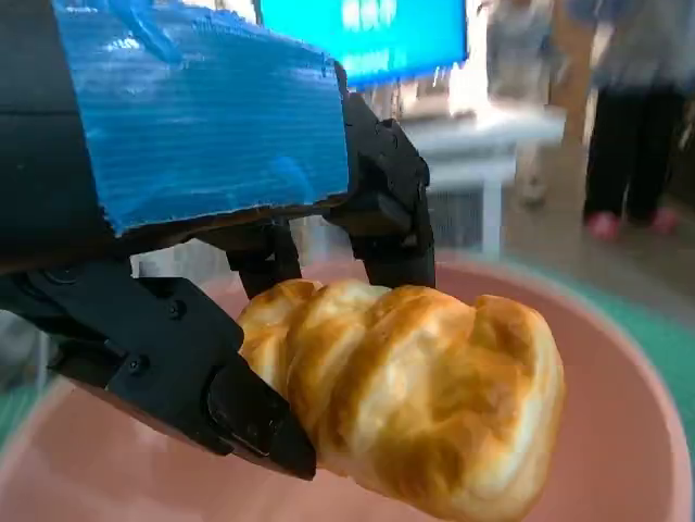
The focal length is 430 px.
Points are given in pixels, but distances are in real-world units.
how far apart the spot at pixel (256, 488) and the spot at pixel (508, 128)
38.8 inches
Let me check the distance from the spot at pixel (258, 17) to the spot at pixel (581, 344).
44.0 inches
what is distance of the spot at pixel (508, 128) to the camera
39.0 inches
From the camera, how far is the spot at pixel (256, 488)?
8.3 inches
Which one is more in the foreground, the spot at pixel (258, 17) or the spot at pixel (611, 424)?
the spot at pixel (611, 424)
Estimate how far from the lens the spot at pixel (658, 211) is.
77.4 inches
